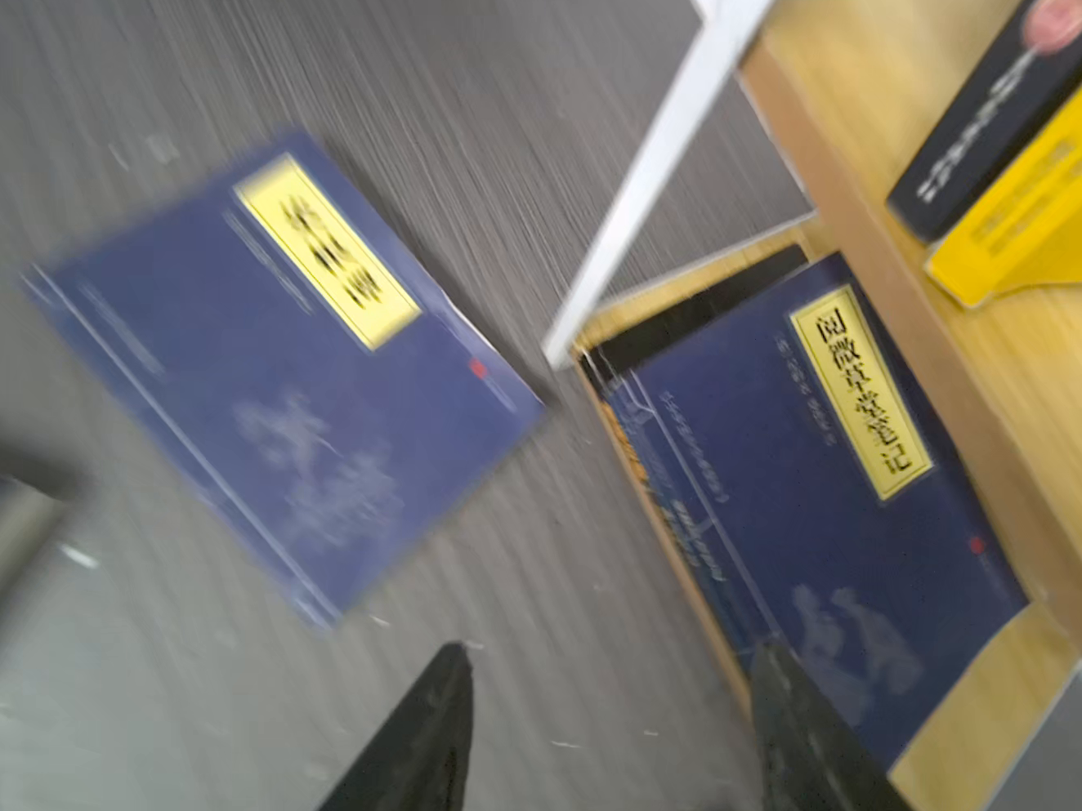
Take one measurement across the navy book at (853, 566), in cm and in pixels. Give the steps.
True span ≈ 19.2 cm
Opposite edges: (714, 319), (933, 708)
Apparent span = √((933 − 714)² + (708 − 319)²) = 446 px
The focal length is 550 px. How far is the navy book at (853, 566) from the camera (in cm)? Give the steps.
Depth = focal length × true span ÷ apparent span = 550 × 19.2 ÷ 446 = 23.7 cm
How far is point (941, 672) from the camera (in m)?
0.251
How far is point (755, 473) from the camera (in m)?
0.241
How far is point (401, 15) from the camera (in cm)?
33.9
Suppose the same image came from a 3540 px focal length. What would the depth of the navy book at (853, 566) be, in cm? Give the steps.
Depth = focal length × true span ÷ apparent span = 3540 × 19.2 ÷ 446 = 152.4 cm
